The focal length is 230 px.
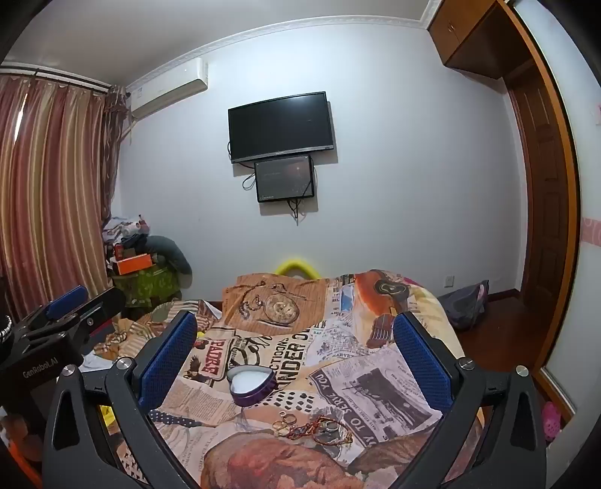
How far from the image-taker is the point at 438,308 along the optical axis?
0.690 m

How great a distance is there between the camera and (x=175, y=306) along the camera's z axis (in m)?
1.213

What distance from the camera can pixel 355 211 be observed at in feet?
5.121

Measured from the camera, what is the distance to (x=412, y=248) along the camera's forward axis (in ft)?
5.055

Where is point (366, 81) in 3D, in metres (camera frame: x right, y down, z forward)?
(0.547, -1.252, 1.341)

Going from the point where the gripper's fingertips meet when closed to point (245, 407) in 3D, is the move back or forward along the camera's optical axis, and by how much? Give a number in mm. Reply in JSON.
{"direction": "forward", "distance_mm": 225}

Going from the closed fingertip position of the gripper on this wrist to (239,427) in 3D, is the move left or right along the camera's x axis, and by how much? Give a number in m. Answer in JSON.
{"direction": "left", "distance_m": 0.082}

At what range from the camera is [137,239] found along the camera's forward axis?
4.868 feet

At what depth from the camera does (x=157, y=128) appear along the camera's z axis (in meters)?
1.683

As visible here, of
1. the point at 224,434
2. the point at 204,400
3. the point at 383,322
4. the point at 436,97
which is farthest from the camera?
the point at 436,97

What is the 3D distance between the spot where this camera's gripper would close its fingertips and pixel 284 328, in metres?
0.668

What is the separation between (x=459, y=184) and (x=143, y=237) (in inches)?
96.39

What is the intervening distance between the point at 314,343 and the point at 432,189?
1459 mm

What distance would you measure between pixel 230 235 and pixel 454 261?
1.779 meters

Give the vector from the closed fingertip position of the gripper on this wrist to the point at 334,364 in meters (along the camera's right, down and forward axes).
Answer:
(0.085, 0.198, 0.298)

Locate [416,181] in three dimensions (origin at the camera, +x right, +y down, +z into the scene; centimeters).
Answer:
(88.0, -47.6, 143.9)

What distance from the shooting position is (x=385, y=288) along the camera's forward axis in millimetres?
839

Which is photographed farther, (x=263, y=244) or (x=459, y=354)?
(x=263, y=244)

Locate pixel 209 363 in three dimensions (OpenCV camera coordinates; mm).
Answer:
(-201, 275, 483)

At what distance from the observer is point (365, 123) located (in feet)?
4.653

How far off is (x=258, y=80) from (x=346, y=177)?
105.0cm

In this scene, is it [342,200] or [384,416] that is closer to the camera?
[384,416]

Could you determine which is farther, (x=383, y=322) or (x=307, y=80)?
(x=307, y=80)

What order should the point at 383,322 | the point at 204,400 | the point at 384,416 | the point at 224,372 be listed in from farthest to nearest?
1. the point at 383,322
2. the point at 224,372
3. the point at 204,400
4. the point at 384,416

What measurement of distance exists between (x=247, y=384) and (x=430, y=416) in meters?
0.345

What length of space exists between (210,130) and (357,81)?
1.202 metres

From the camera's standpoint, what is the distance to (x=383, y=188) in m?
1.492
